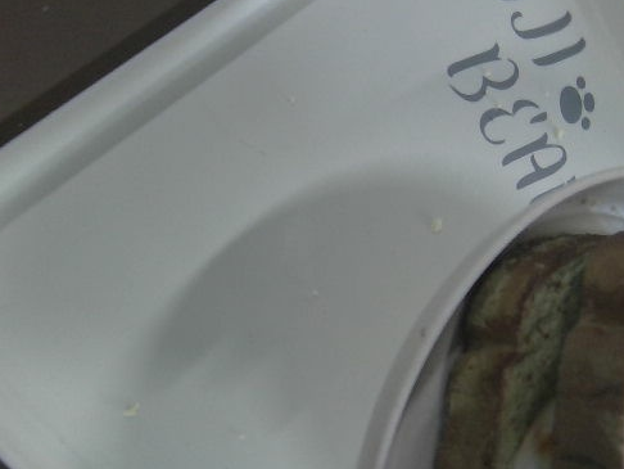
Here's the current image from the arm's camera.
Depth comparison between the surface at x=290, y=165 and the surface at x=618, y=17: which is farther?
The surface at x=618, y=17

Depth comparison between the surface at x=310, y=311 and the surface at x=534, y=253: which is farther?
The surface at x=310, y=311

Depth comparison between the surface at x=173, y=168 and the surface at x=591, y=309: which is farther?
The surface at x=173, y=168

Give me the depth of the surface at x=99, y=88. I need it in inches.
6.4 inches

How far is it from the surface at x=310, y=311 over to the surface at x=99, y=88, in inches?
3.6 inches

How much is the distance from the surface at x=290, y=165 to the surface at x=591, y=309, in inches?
3.7 inches

